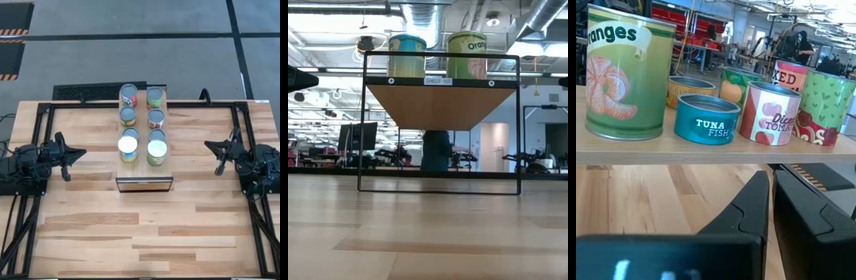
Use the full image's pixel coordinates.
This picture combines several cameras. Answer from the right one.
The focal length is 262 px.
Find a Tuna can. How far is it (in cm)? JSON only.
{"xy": [706, 119], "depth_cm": 26.2}
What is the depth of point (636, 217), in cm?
37.4
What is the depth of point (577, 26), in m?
0.513
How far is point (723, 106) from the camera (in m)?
0.302
